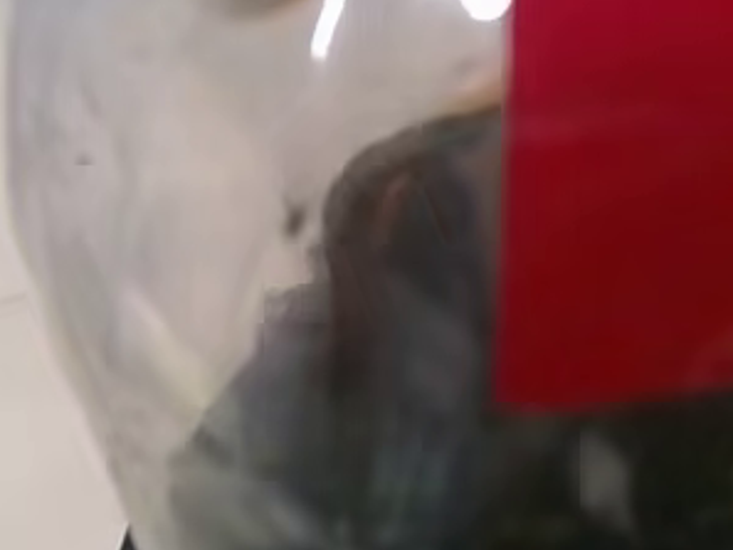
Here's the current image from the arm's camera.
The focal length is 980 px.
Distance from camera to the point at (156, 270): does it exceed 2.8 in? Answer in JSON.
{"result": true}
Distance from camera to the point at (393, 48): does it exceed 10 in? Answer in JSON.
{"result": false}
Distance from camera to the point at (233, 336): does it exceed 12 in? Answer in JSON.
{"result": false}
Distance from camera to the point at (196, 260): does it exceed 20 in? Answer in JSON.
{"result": false}
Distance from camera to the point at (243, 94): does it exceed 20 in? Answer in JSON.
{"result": false}
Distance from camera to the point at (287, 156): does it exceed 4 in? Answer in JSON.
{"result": true}
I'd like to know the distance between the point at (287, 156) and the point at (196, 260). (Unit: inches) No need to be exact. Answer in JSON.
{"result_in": 1}
